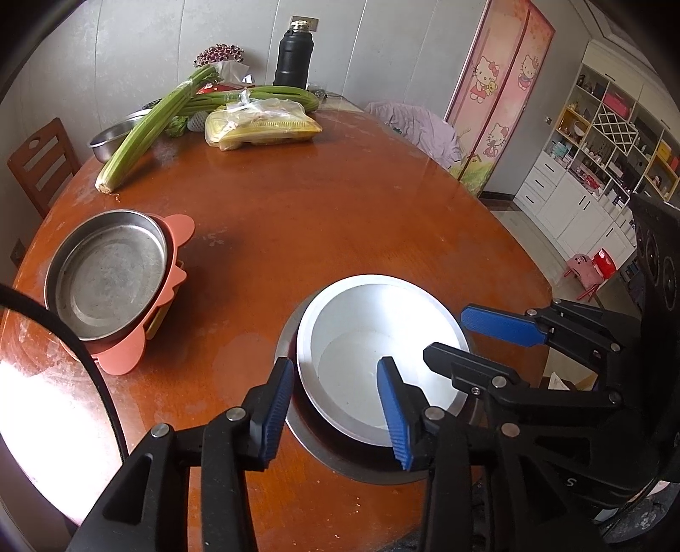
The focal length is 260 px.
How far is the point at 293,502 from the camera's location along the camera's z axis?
13.1 centimetres

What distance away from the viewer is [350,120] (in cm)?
60.3

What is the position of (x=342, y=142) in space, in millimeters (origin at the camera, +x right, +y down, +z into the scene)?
(10, -320, 474)

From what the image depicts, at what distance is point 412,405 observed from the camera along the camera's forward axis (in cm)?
8.3

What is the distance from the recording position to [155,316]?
0.160m

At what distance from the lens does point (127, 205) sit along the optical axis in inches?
10.46

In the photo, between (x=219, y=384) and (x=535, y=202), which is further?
(x=535, y=202)

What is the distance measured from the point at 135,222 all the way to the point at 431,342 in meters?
0.284

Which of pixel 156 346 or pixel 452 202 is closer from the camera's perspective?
pixel 156 346

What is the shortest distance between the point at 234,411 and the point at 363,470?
3.23 inches

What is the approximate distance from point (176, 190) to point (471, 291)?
41.1 cm

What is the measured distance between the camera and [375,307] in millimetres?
168

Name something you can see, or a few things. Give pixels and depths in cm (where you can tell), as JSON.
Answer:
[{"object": "black flask", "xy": [293, 60]}, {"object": "white round bowl", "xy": [374, 353]}, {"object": "shallow round steel pan", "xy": [106, 276]}, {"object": "round reddish-brown wooden table", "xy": [340, 221], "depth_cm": 30.5}]

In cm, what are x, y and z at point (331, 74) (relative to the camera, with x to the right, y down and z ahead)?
(-2.7, -105.5, 90.4)

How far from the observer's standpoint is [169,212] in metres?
0.267

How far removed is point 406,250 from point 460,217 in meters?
0.163

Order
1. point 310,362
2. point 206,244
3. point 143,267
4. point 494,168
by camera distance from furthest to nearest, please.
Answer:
point 494,168
point 206,244
point 143,267
point 310,362

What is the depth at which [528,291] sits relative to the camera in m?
0.306
